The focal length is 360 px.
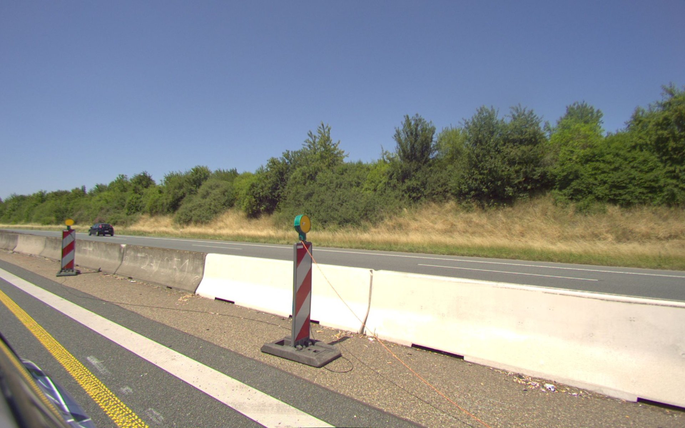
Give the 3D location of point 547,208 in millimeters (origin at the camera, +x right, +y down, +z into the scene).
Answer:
(14115, -251, 23860)

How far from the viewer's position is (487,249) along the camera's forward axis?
20149 millimetres

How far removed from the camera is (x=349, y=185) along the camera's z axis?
34857 mm

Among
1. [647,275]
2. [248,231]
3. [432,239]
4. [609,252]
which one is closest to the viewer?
[647,275]

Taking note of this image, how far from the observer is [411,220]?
28.6 m

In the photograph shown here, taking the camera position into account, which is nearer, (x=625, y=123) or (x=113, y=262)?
(x=113, y=262)

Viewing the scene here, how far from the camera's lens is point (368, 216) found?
101ft

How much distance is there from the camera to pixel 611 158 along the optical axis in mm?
22548

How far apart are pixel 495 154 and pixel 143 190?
207ft

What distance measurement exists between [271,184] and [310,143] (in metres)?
6.64

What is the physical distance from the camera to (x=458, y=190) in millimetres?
28067

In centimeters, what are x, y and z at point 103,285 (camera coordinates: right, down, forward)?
(-518, 158, 789)

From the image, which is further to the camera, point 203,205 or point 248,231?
point 203,205

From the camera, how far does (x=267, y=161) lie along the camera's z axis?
42073 millimetres

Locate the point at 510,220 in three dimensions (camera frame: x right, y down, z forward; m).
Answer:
(11.84, 0.49, 24.39)

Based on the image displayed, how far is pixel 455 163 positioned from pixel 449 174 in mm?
2140

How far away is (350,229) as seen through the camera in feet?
98.9

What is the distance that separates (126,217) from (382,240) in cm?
5538

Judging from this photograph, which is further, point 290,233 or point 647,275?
point 290,233

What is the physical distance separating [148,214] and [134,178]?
2267 centimetres

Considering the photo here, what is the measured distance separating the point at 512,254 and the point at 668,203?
405 inches

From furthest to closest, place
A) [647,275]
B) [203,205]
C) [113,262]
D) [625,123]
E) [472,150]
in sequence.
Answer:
[203,205] → [625,123] → [472,150] → [647,275] → [113,262]

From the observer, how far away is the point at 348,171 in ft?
119
